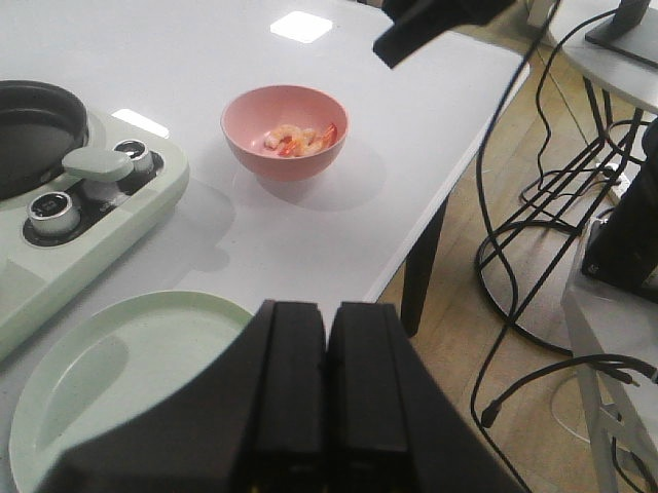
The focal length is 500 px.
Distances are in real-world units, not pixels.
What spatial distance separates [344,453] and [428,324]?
1.38 m

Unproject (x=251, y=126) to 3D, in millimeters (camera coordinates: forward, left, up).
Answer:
(569, 88, 109)

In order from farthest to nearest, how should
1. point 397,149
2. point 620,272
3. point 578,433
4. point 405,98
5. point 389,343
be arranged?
1. point 578,433
2. point 405,98
3. point 397,149
4. point 620,272
5. point 389,343

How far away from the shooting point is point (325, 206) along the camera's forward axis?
0.53m

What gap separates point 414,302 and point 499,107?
66.4cm

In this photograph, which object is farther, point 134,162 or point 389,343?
point 134,162

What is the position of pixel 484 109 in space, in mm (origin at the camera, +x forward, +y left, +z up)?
(671, -205, 152)

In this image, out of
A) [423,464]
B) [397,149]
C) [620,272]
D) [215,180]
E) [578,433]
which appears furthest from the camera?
[578,433]

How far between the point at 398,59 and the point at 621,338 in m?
0.31

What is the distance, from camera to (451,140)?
62.1cm

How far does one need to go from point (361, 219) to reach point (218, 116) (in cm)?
24.0

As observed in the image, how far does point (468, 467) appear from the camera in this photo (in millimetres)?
66

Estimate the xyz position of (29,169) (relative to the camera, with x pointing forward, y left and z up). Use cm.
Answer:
(45.4, 26.8, 4.8)

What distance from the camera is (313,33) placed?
0.79 meters

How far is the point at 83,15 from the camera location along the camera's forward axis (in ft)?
2.57

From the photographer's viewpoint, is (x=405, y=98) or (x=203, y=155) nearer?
(x=203, y=155)

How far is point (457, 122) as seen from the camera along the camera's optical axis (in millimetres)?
648

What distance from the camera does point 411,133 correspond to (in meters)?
0.63

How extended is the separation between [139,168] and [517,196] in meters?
1.58

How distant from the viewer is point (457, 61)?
0.76m

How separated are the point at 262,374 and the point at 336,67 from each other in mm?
689

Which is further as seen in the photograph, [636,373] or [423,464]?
[636,373]

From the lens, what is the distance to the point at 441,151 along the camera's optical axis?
604 millimetres
